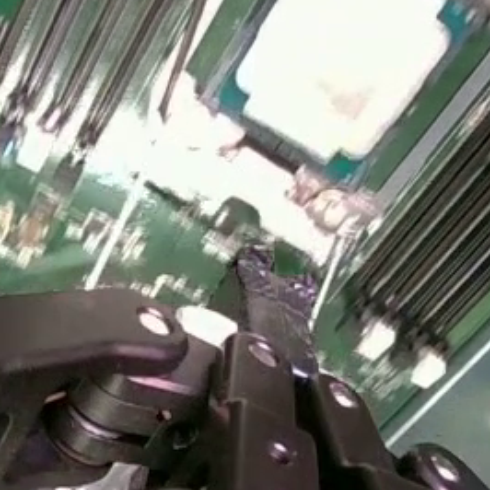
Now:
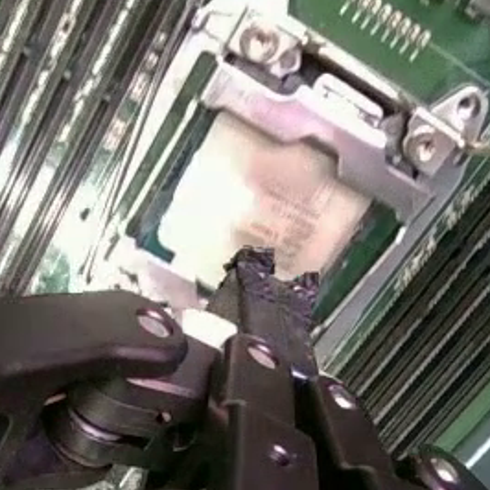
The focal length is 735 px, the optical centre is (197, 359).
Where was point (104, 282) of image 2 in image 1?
[182, 118]
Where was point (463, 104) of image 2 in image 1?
out of view
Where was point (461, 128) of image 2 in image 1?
out of view
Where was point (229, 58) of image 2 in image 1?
out of view
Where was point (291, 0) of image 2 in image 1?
out of view
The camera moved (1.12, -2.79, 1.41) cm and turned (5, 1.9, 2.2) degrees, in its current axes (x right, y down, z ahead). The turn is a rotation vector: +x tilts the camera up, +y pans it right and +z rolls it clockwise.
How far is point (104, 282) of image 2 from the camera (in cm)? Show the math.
Same point in image 1: (182, 118)
Lens distortion: small
With the camera's turn undone = (182, 118) rotated by (-5, -1.9, -2.2) degrees = (150, 188)
Parallax in y = 188 - 282 = -94 px
Pixels from centre = 188 - 359 = -171 px
Depth = (focal length · move down - pixels from centre · move ahead) / parallax = (735 · (-2.79) - (-171) · 1.41) / (-94) = (-2050.65 - (-241.11)) / (-94) = -1809.54 / (-94) = 19.3 cm
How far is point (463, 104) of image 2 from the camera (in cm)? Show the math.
Same point in image 1: out of view, so can't triangulate
Depth by eye ≈ 17.4 cm
